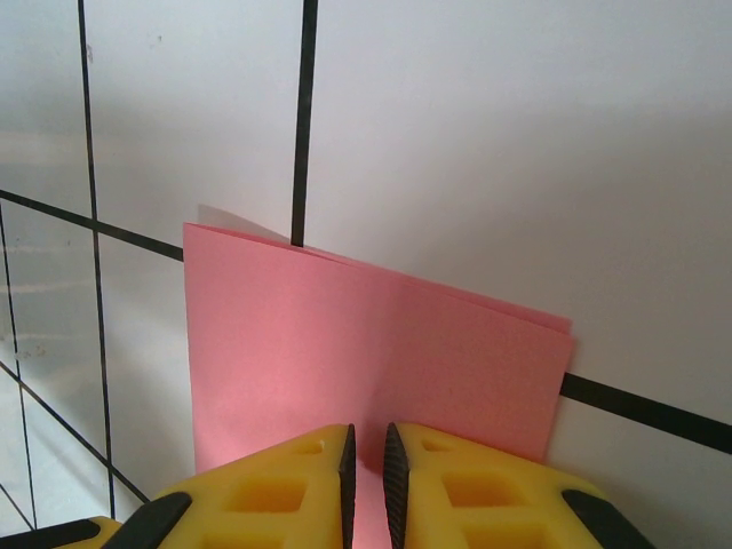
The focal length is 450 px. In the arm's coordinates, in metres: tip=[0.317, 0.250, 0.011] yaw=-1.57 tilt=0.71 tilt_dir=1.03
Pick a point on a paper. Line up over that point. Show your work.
Paper: pixel (309, 340)
Spot straight below the gripper: (377, 444)
Error right in the picture ≈ -0.017 m
Error up in the picture ≈ 0.020 m
Picture right, in the arm's axes = (cos(yaw), sin(yaw)) = (cos(-1.57), sin(-1.57)) = (0.001, -1.000)
Picture up, in the arm's axes = (-sin(yaw), cos(yaw)) = (1.000, 0.001)
Move = error right · picture right + error up · picture up = -0.017 · (0.001, -1.000) + 0.020 · (1.000, 0.001) = (0.020, 0.017) m
Goal = tip + move = (0.317, 0.250) + (0.020, 0.017) = (0.337, 0.267) m
Distance to move = √(0.020² + 0.017²) = 0.026 m
Lined up before the move (within 0.02 m)? 0.026 ≥ 0.02, so no
